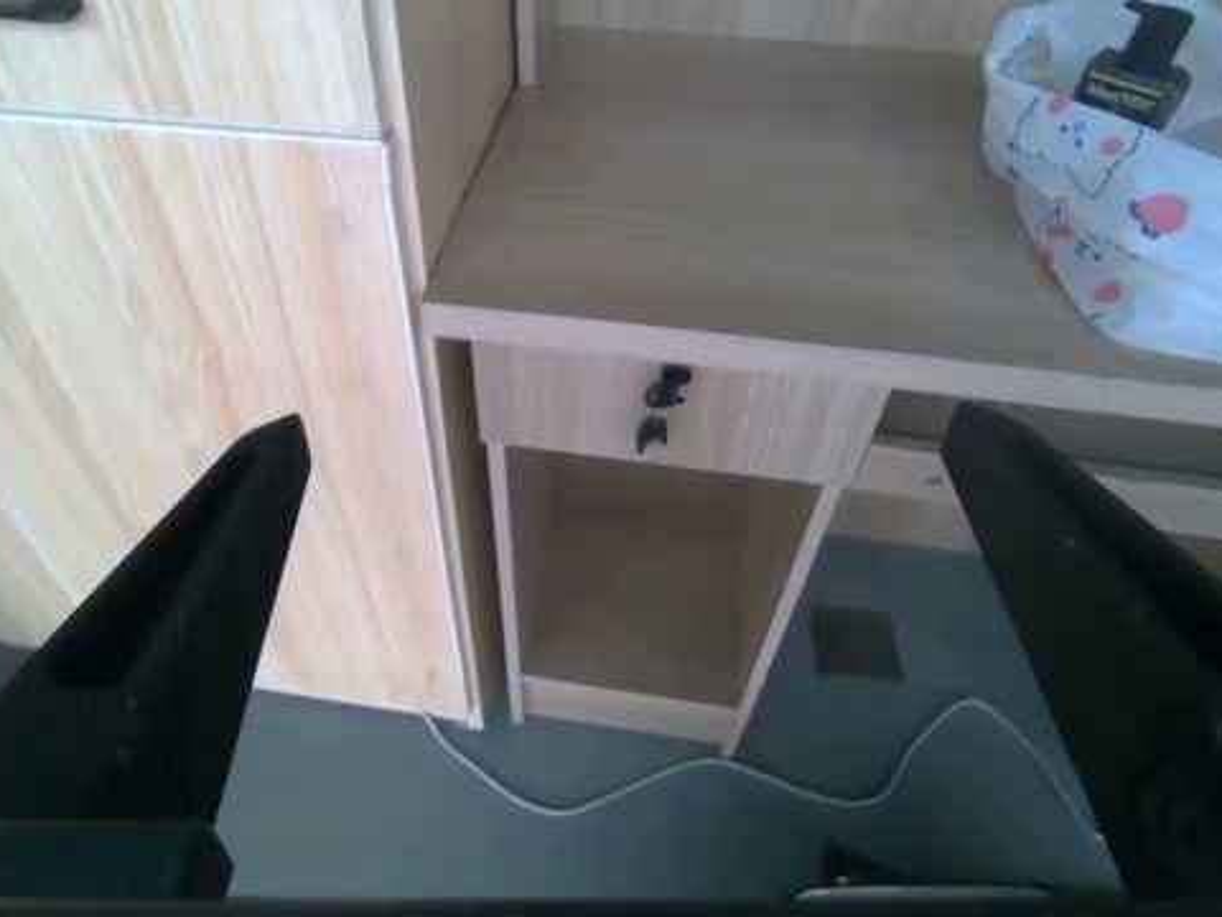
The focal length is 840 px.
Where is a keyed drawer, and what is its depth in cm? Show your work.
Location: (757, 424)
Endpoints: (477, 394), (869, 436)
Apparent span = sqrt((869 - 477)^2 + (436 - 394)^2) = 394 px
Real span ≈ 28.6 cm
Depth = focal length * real span / apparent span = 840 * 28.6 / 394 = 61.0 cm
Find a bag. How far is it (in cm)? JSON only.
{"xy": [1197, 243], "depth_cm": 48.6}
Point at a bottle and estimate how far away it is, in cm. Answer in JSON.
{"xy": [1131, 85], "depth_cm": 56.8}
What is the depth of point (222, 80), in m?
0.456
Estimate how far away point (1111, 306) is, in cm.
52.7
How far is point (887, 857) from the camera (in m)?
0.971
